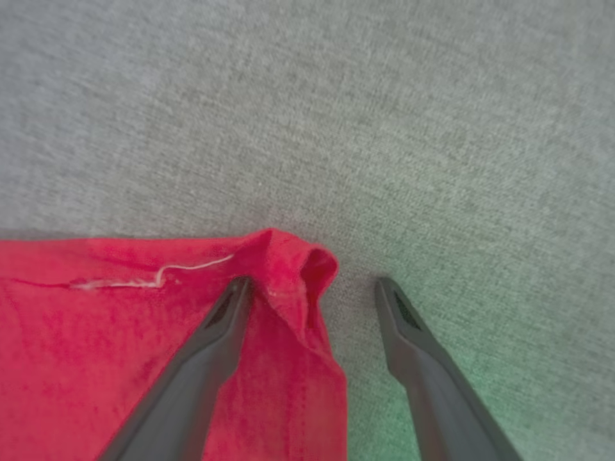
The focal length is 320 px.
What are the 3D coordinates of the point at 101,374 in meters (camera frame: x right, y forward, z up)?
(-0.064, 0.097, -0.045)

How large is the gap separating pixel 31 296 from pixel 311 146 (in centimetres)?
9.9

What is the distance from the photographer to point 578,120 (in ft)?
0.322

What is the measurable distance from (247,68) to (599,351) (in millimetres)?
142

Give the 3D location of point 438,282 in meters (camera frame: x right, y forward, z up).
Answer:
(0.039, 0.095, -0.016)

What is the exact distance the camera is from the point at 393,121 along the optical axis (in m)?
0.094

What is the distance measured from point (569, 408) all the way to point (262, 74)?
0.468 feet

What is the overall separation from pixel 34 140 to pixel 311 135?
82 mm

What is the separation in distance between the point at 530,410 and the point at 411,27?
12.5 centimetres

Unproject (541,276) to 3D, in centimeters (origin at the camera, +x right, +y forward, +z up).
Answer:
(7.3, 9.7, -1.4)

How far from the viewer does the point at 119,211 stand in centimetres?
9.2

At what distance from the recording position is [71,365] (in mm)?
97

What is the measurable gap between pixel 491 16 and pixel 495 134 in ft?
0.126

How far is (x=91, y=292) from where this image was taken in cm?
9.6

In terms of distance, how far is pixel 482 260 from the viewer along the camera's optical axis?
9.5 centimetres

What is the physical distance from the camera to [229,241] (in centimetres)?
9.2

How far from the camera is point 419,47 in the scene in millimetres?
96

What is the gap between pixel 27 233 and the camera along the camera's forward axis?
9.2 centimetres
